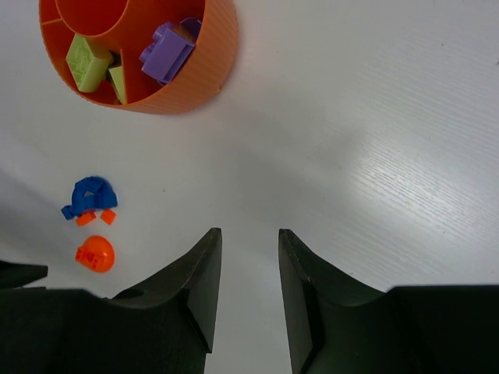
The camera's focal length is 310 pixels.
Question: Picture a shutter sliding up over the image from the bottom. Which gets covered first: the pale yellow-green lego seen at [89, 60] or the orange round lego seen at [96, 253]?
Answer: the orange round lego

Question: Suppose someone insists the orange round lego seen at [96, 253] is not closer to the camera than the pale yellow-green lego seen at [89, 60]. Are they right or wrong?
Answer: right

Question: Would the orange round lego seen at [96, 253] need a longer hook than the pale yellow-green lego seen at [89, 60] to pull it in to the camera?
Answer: yes

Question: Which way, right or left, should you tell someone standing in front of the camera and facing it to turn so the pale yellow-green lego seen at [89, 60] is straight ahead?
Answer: right

